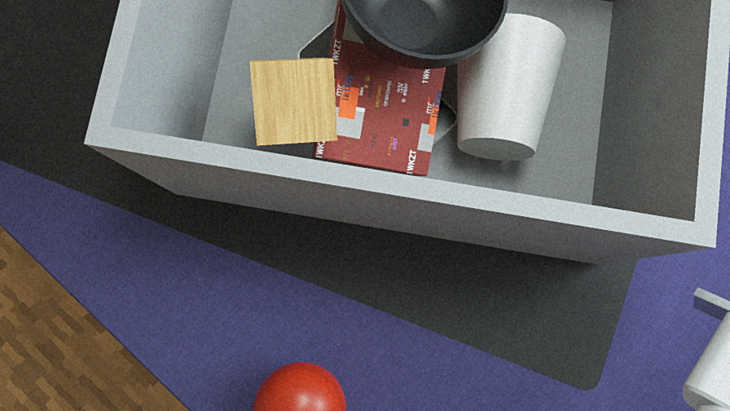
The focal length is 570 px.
need distance the cup near x=508, y=89 to the block near x=293, y=100
[centimeters] Round it. Answer in a sentence. That's roughly 17 cm.
What distance separates the cup near x=508, y=89 from the camera in centimeters? Round it. Answer in a sentence. Its depth is about 44 cm.
Could you tell me how far apart point x=234, y=192 and point x=340, y=125 really are in centimeters? Round it. Answer in a sentence. It comes to 10 cm.
